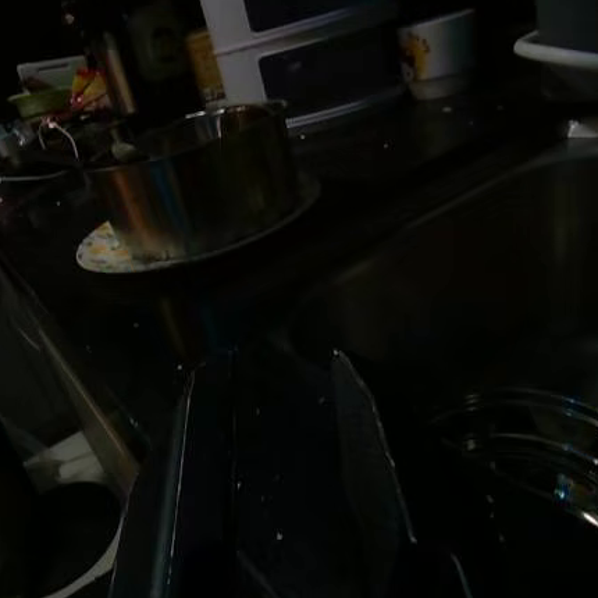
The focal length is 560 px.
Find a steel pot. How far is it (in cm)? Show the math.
Location: (213, 182)
Endpoints: (111, 224), (288, 145)
Size in pixels = √((288 − 111)² + (224 − 145)²) = 194 px
True size ≈ 13.5 cm
Depth = focal length × true size / size in pixels = 560 × 13.5 / 194 = 39.0 cm
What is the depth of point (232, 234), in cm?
37.6
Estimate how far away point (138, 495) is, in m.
0.07
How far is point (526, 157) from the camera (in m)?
0.48
